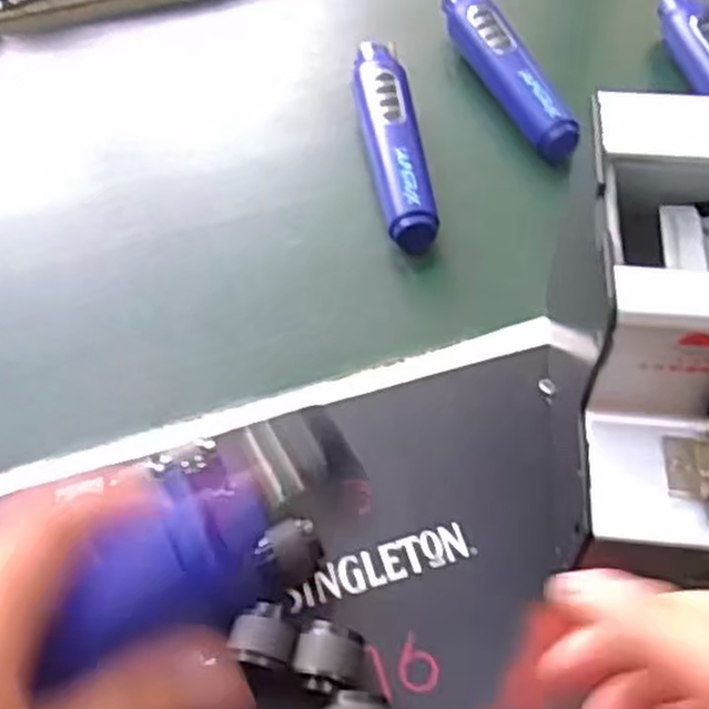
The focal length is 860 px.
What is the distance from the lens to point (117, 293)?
0.511 m

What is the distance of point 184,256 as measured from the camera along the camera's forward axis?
530 mm

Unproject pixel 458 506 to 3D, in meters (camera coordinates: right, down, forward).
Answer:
(0.050, 0.073, 0.420)

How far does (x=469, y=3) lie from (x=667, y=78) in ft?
0.500

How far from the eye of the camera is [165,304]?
51.1 centimetres

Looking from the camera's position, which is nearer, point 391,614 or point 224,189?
point 391,614

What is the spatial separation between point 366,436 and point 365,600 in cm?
8.2

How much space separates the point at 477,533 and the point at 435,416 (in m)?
0.066

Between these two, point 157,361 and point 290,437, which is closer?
point 290,437

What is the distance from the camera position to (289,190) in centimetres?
57.2

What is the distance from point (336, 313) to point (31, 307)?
0.181 m

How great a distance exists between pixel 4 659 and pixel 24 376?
0.939 ft

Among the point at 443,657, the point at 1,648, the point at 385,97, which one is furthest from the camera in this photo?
the point at 385,97

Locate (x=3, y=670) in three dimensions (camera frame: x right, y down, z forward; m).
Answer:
(-0.094, 0.084, 0.236)

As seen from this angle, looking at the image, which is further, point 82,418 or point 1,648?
point 82,418

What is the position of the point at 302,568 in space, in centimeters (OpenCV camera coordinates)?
(-2.3, 9.4, 38.5)

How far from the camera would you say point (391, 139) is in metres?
0.545

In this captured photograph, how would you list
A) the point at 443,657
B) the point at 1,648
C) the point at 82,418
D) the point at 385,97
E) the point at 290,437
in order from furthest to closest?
the point at 385,97, the point at 82,418, the point at 290,437, the point at 443,657, the point at 1,648

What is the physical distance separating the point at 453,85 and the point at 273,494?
462mm

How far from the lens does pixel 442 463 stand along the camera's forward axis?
1.424 ft

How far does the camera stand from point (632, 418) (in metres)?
0.352

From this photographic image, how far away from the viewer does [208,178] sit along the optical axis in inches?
22.81

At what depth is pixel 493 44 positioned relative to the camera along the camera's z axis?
1.936ft
